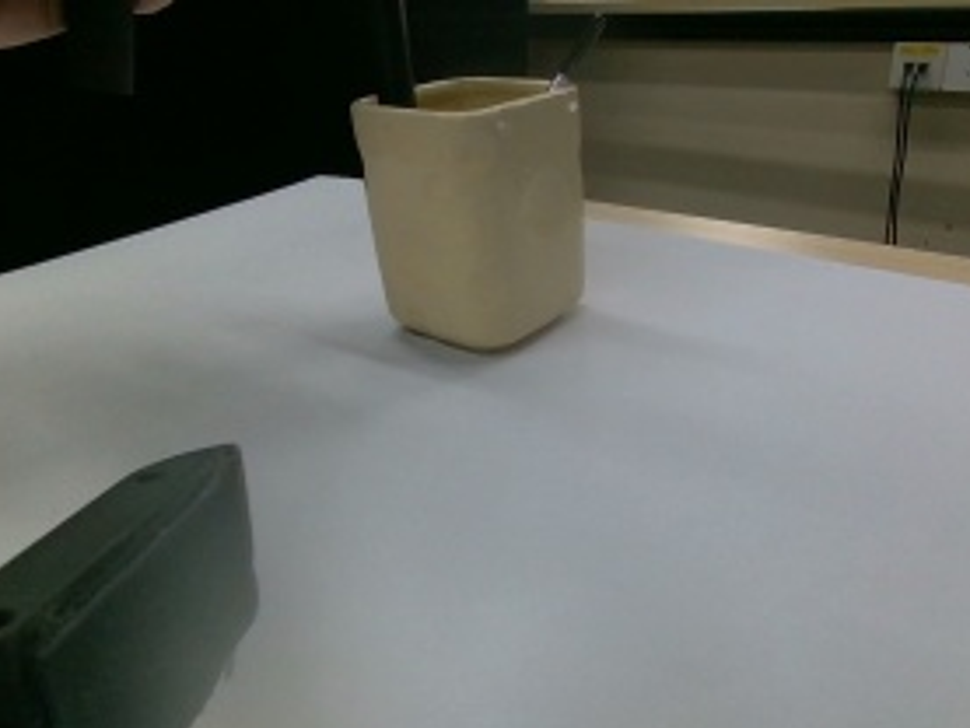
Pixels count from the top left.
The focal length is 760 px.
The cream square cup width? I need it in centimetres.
9.7 cm
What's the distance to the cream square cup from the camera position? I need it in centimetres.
30.9 cm
